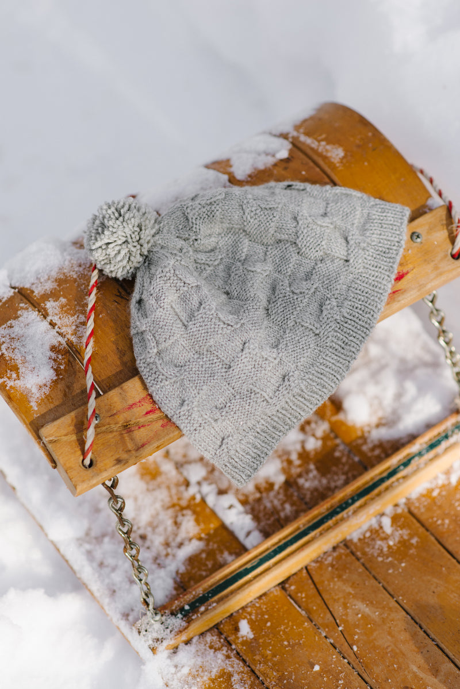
The surface at x=217, y=435 is at a depth of 50 cm.
The red and white twisted cord at pixel x=88, y=368 appears at a camera distance of 49 cm.
From the lens, the gray knit hat is about 52 cm away.
The metal chain at pixel x=131, y=549 has a depth from the camera of 53 cm.
